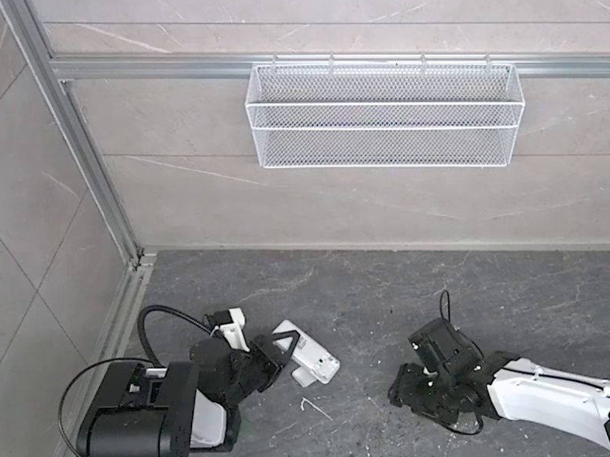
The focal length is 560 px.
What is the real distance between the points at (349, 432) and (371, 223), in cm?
45.9
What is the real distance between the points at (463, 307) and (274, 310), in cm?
37.8
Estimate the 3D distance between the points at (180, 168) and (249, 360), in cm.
44.5
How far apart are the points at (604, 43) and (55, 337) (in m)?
1.065
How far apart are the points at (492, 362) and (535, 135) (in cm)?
53.5
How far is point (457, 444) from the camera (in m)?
0.944
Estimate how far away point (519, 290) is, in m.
1.161
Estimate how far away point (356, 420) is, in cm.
97.4
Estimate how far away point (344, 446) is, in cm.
94.2
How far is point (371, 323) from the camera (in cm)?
110.9
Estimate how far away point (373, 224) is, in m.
1.211
